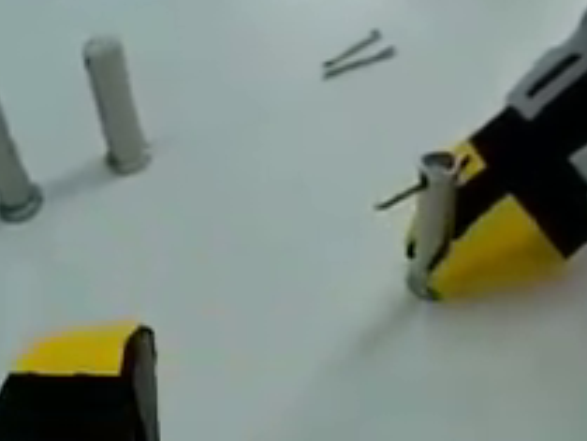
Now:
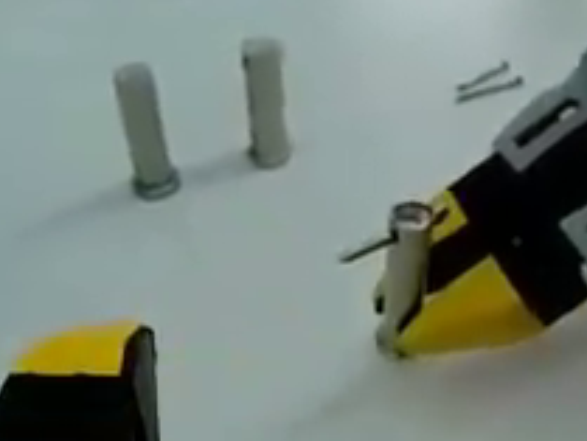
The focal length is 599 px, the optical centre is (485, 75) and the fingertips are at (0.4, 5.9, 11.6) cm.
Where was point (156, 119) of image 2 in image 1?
[6, 137]
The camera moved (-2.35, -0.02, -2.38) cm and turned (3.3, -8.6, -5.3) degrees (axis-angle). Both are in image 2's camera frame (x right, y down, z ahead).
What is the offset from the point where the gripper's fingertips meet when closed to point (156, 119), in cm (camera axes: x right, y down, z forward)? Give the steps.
Same point in image 1: (6, 137)
Lens distortion: too large to triangulate
Depth by eye: about 24.6 cm
Right of the camera: about -15.2 cm
Down from the camera: about 2.0 cm
From the fingertips = (right, down, depth) - fingertips = (-15.2, 2.0, 24.6) - (0.4, 5.9, 11.6) = (-15.6, -3.9, 13.0) cm
Is that point where the fingertips would close? no
